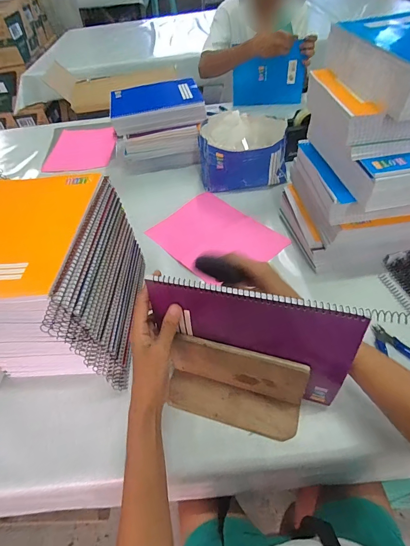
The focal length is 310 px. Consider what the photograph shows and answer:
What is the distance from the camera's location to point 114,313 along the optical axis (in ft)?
1.596

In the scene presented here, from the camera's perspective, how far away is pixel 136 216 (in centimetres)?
91.2

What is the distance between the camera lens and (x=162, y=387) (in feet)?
1.193

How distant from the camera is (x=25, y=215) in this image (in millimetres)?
458

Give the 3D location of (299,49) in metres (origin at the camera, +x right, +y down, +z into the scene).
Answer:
(0.297, -0.705, 0.965)

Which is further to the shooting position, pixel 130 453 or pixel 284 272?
pixel 284 272

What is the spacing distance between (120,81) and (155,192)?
1.779 feet

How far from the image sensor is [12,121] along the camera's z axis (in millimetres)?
2079

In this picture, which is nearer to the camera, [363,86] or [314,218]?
[363,86]

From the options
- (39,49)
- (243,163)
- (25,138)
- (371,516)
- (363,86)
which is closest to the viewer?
(363,86)

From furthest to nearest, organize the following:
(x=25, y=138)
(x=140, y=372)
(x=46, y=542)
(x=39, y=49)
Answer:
1. (x=39, y=49)
2. (x=25, y=138)
3. (x=46, y=542)
4. (x=140, y=372)

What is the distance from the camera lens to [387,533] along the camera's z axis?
49.4 centimetres

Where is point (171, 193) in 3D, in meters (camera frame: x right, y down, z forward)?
(-0.099, -0.236, 0.909)

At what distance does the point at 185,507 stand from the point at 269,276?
0.494m

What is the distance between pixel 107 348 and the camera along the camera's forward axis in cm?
45.1

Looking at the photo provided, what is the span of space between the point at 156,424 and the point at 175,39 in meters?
1.929

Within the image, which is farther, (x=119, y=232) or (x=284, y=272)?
(x=284, y=272)

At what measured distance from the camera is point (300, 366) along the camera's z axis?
37.6cm

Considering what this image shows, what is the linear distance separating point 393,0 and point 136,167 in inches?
80.60

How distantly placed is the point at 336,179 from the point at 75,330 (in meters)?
0.469

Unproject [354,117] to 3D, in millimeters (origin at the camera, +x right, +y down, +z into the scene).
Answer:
(203, -211, 416)

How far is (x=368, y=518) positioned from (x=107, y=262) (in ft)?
1.952

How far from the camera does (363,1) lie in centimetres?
175.2
